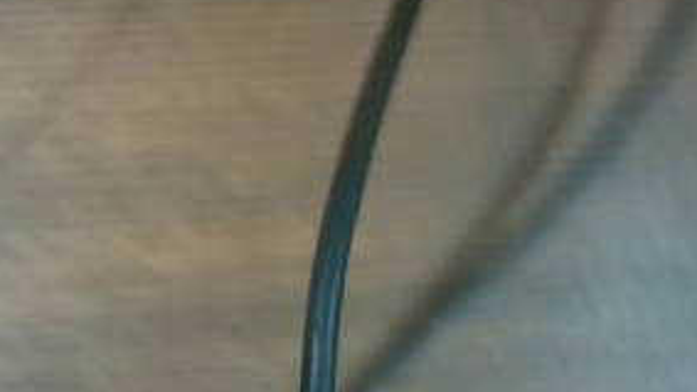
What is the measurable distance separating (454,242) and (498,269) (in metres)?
0.010

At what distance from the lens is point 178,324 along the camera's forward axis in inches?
5.53

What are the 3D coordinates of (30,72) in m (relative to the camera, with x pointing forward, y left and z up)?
(0.135, 0.055, 0.021)

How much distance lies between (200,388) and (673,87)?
109 mm

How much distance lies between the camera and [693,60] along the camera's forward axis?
164mm

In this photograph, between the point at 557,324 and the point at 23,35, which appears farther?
the point at 557,324

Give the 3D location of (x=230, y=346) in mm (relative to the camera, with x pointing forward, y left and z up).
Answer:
(142, 21, -27)

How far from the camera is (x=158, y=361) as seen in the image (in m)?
0.140

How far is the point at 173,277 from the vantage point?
140 mm

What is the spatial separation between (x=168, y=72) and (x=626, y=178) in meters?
0.091

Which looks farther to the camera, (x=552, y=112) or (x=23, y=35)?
(x=552, y=112)

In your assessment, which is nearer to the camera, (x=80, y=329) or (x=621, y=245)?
(x=80, y=329)

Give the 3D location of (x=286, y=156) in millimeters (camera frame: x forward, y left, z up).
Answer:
(145, 11, 7)

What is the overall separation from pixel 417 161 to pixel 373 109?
13 mm

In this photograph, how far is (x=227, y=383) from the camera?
0.142m

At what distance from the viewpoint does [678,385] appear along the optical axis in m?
0.163

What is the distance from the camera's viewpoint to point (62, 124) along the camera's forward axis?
13.6 centimetres

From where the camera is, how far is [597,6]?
15.9cm

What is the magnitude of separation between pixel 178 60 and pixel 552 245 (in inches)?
3.10

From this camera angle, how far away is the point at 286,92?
0.145 meters

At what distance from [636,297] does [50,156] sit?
4.50 inches
